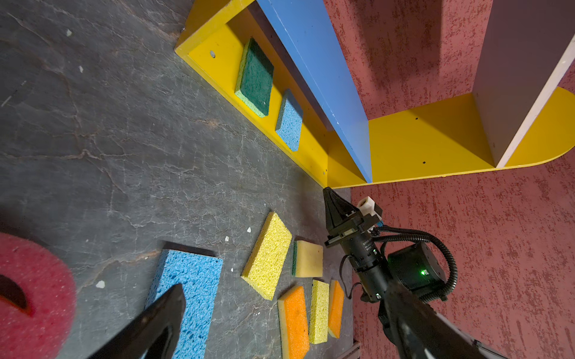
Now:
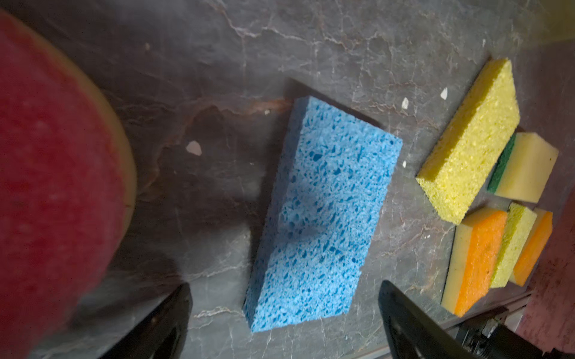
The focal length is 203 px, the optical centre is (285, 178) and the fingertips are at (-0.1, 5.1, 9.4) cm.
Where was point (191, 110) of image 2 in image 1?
[103, 265]
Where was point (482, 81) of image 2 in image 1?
[267, 221]
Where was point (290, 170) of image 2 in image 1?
[158, 286]
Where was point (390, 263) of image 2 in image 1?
[233, 339]
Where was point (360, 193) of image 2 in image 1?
[200, 292]
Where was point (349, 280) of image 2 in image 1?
[198, 352]
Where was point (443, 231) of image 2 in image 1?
[269, 307]
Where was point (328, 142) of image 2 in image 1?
[180, 268]
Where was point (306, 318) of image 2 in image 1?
out of view
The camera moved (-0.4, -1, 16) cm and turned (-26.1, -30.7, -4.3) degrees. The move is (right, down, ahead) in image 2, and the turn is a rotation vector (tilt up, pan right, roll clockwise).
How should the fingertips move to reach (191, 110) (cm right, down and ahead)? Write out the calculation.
In image 1: (103, 265)
Lens distortion: small
Without the rotation = (103, 265) rotated by (26.1, 30.7, 4.3) degrees = (249, 151)
Disparity in x = 249 - 191 = 58 px
Pixels from centre = 249 - 285 = -36 px
Depth = (focal length * move right - pixels from centre * move ahead) / disparity = (203 * (-0.4) - (-36) * 16) / 58 = (-81.2 - (-576)) / 58 = 494.8 / 58 = 8.5 cm
Right of the camera ≈ -3.9 cm
Down from the camera ≈ -2.7 cm
Offset = (right, down, depth) - fingertips = (-3.9, -2.7, 8.5) - (-0.1, 5.1, 9.4) = (-3.8, -7.8, -0.9) cm
Between the fingers? no
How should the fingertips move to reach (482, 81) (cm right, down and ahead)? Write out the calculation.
In image 1: (267, 221)
Lens distortion: small
Without the rotation = (267, 221) rotated by (26.1, 30.7, 4.3) degrees = (385, 127)
Disparity in x = 385 - 482 = -97 px
Pixels from centre = 385 - 285 = 100 px
Depth = (focal length * move right - pixels from centre * move ahead) / disparity = (203 * (-0.4) - 100 * 16) / (-97) = (-81.2 - 1600) / (-97) = -1681.2 / (-97) = 17.3 cm
Right of the camera ≈ 16.9 cm
Down from the camera ≈ -7.8 cm
Offset = (right, down, depth) - fingertips = (16.9, -7.8, 17.3) - (-0.1, 5.1, 9.4) = (17.0, -12.9, 7.9) cm
Between the fingers? no
